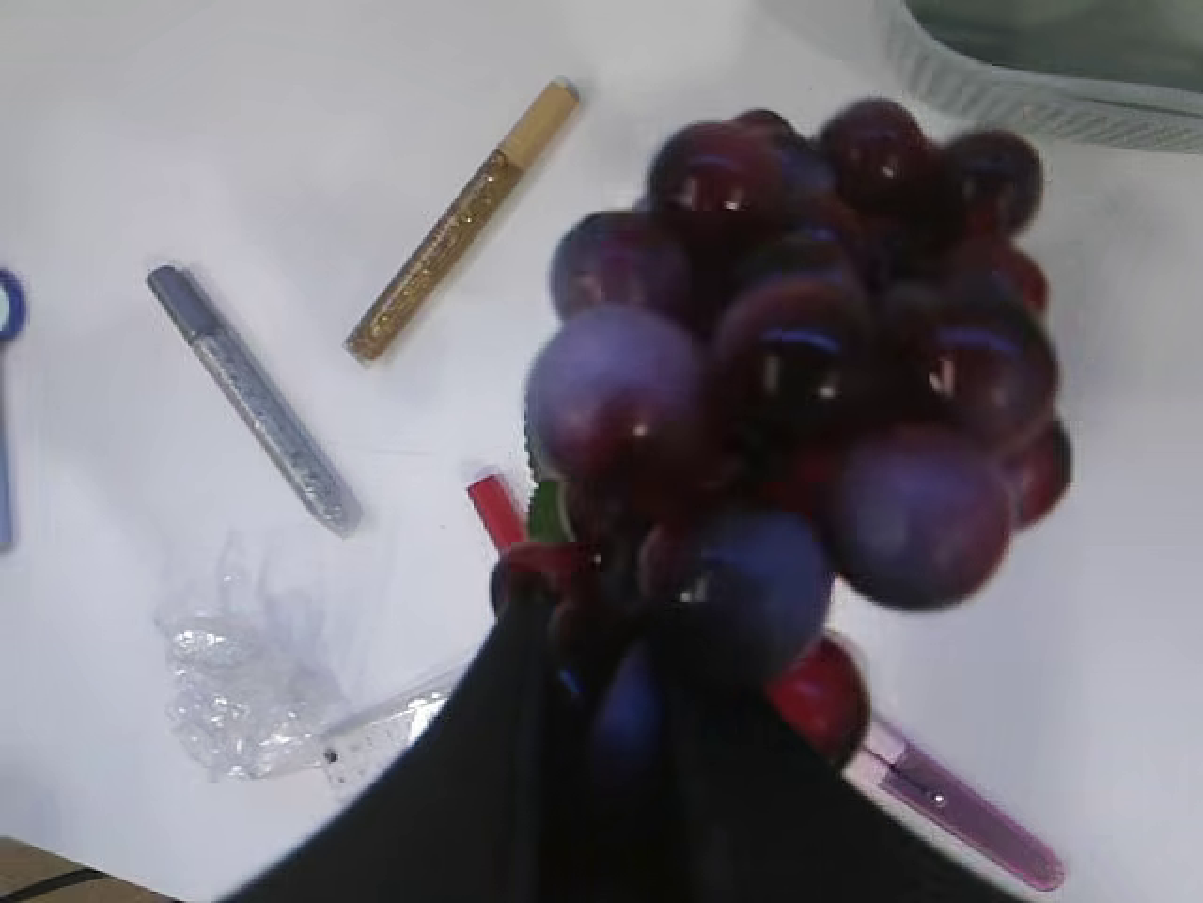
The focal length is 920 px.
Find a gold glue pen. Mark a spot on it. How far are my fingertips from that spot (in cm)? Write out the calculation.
Where the fingertips would meet: pixel (596, 608), depth ≈ 12.1 cm
Gold glue pen: pixel (529, 140), depth ≈ 34.2 cm
Forward = object depth - fingertip depth = 34.2 - 12.1 = 22.1 cm
Right of the fingertips ≈ -2.7 cm
Down from the fingertips ≈ -12.7 cm
Total distance = √(forward² + right² + down²) = √(22.1² + (-2.7)² + (-12.7)²) = 25.6 cm
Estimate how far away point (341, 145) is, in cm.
36.6
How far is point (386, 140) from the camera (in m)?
0.363
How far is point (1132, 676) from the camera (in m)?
0.320
